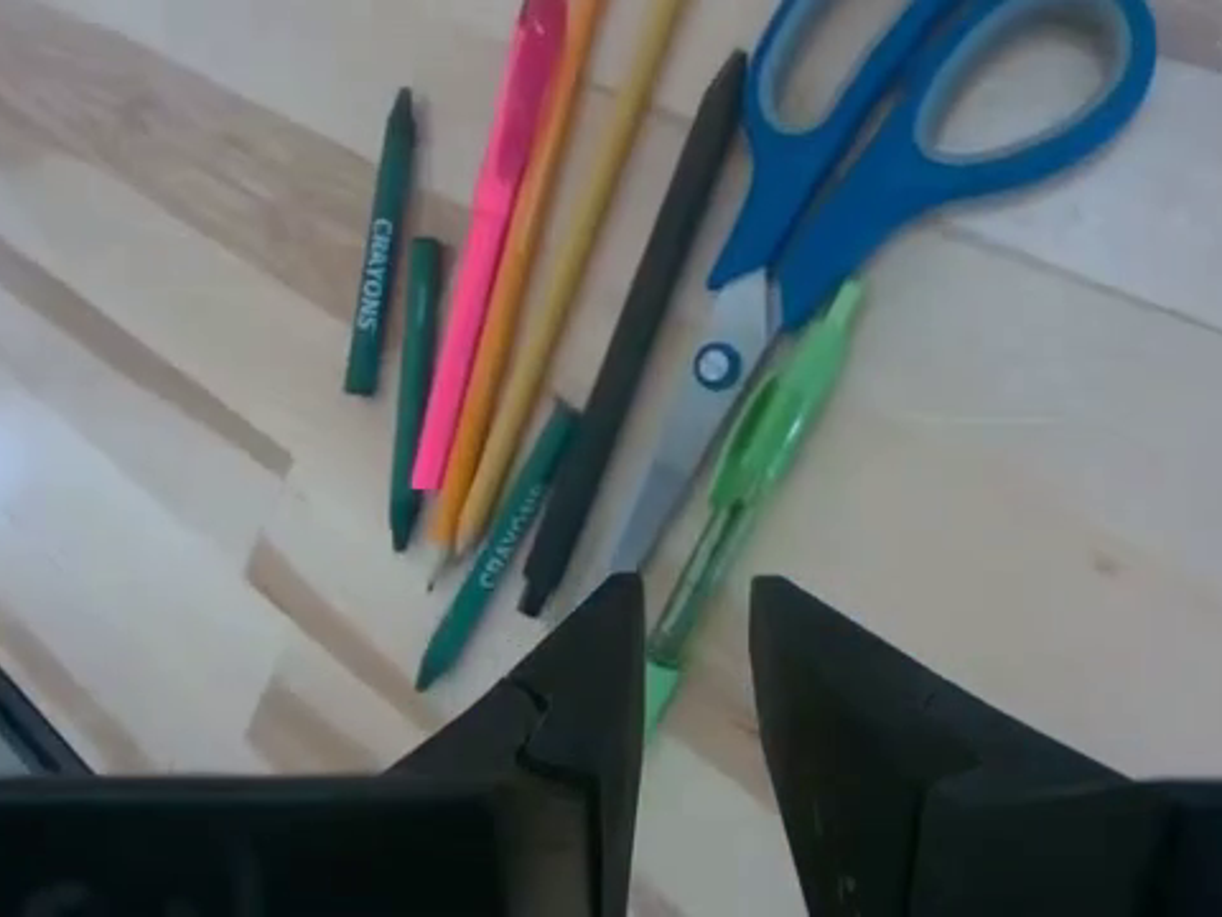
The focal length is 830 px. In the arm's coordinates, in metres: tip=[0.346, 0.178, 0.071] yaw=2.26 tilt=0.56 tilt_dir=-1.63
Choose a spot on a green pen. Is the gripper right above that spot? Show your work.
Green pen: at (757, 459)
Going straight down, the gripper lands at: (823, 551)
Gap right in the image ≈ -0.013 m
Gap up in the image ≈ 0.020 m
Image right, in the arm's axes = (cos(yaw), sin(yaw)) = (cos(2.26), sin(2.26)) = (-0.636, 0.772)
Image up, in the arm's axes = (-sin(yaw), cos(yaw)) = (-0.772, -0.636)
Move = gap right × image right + gap up × image up = -0.013 × (-0.636, 0.772) + 0.020 × (-0.772, -0.636) = (-0.007, -0.023) m
New position = tip + move = (0.346, 0.178) + (-0.007, -0.023) = (0.339, 0.155) m
Distance to move = √((-0.007)² + (-0.023)²) = 0.024 m
Lined up (within 0.02 m)? 0.024 ≥ 0.02, so no
